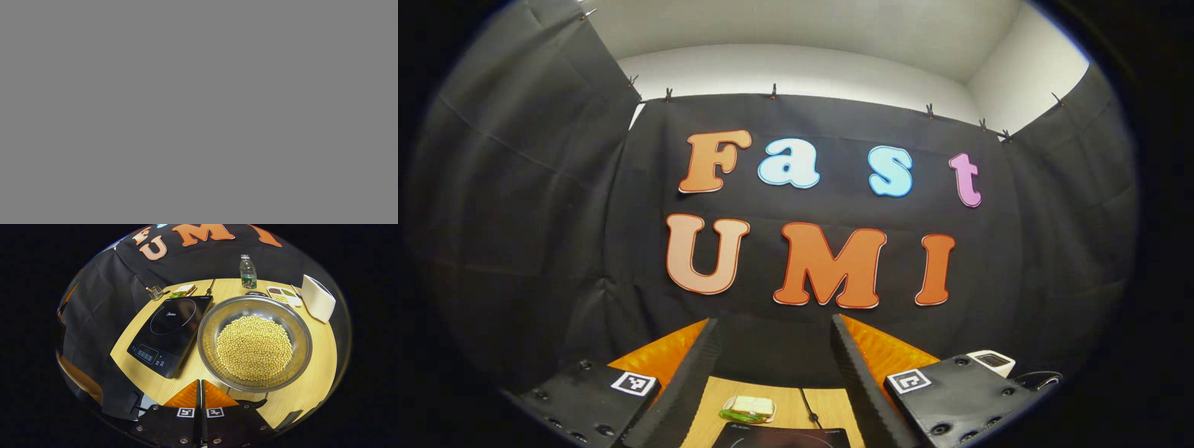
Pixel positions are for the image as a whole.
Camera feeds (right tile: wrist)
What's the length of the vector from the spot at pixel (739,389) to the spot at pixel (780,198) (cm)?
Approximately 73.4 cm
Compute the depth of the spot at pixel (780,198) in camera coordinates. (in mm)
Approximately 800 mm
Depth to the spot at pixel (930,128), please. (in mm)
Approximately 870 mm
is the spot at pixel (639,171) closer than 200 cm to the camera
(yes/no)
Yes
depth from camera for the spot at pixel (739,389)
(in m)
Approximately 0.596 m
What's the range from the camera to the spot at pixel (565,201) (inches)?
Approximately 21.2 in
